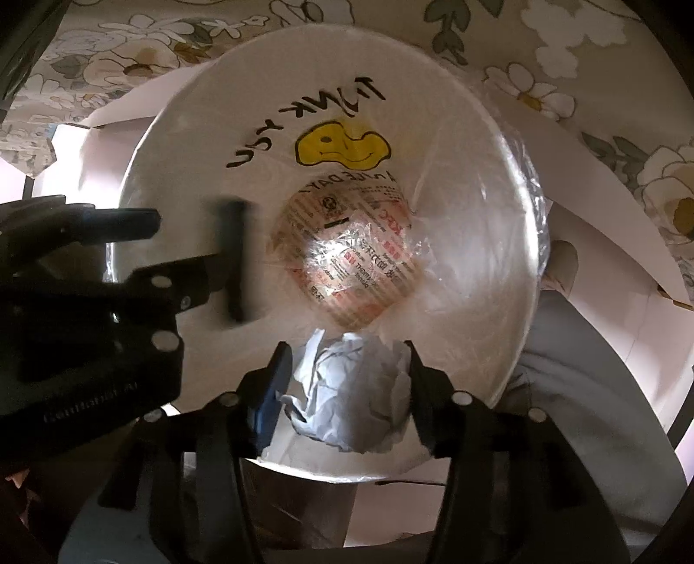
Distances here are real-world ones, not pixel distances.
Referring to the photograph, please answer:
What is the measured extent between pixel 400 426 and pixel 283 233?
312 mm

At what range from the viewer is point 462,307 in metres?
0.162

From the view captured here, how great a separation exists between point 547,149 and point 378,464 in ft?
0.684

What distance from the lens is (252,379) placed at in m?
0.087

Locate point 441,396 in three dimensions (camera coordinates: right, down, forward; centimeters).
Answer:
(3.2, 3.7, 7.9)

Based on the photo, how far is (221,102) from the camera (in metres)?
0.136

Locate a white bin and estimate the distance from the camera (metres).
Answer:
(174, 130), 0.130 metres

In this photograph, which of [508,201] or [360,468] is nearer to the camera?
[508,201]

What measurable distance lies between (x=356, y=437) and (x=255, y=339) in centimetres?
18.8

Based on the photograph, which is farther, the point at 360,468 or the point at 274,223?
the point at 274,223

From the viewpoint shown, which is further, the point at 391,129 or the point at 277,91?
the point at 391,129

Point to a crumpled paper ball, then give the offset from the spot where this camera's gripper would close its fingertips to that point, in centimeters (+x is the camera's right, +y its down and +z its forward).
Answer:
(351, 395), offset (0.2, 0.3, -3.9)

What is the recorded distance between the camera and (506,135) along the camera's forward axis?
77 mm

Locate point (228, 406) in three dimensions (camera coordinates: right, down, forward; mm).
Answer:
(-36, 38, 72)

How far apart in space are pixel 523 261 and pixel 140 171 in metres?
0.227

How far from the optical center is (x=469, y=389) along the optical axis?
4.46 inches

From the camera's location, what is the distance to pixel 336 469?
12.5cm

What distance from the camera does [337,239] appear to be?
1.254ft

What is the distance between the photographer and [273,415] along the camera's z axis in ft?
0.276

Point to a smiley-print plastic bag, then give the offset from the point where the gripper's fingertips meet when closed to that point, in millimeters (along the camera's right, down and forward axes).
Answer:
(343,148), offset (-2, -170, 108)
